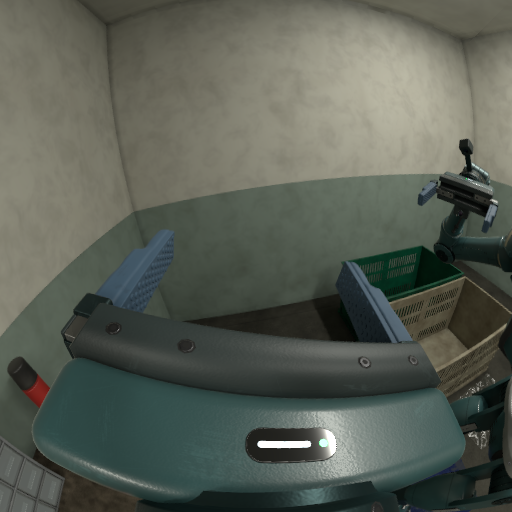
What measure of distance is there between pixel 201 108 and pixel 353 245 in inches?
62.72

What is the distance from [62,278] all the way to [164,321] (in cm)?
104.4

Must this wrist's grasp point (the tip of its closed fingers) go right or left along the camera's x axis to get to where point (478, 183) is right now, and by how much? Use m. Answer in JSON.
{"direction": "right", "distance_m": 0.404}

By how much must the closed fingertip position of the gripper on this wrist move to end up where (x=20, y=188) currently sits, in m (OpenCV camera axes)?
(-0.847, -0.245, 0.390)

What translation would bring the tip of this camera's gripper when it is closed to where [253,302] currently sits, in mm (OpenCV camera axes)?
(-24, 400, 1903)

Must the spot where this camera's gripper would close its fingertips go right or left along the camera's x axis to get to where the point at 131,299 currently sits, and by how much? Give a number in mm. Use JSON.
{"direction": "left", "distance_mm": 53}

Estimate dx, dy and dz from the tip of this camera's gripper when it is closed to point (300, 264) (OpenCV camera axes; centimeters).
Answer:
(36.2, 6.7, 179.6)

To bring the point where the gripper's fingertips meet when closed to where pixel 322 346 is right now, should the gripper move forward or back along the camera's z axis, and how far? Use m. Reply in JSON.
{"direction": "back", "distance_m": 0.088}

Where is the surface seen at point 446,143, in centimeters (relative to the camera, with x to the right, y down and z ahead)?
(180.8, -106.7, 160.2)

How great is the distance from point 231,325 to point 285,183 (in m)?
1.208

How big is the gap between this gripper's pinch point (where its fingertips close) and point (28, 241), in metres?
0.927

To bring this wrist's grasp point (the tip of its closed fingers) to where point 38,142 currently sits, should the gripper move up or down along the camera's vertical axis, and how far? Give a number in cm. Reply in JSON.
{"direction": "up", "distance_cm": 46.5}

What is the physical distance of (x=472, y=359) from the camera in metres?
0.811

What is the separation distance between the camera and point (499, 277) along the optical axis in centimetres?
159.2

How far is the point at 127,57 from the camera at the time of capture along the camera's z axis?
111.0cm

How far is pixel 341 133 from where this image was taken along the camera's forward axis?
1533mm

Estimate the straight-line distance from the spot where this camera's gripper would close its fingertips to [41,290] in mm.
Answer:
929

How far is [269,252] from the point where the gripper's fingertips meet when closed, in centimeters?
172.2

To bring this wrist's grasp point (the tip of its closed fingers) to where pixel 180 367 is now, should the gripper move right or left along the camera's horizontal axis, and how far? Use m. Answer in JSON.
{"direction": "left", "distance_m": 0.020}

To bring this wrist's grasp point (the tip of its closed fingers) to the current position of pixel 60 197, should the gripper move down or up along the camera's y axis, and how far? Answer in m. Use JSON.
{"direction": "up", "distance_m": 0.259}
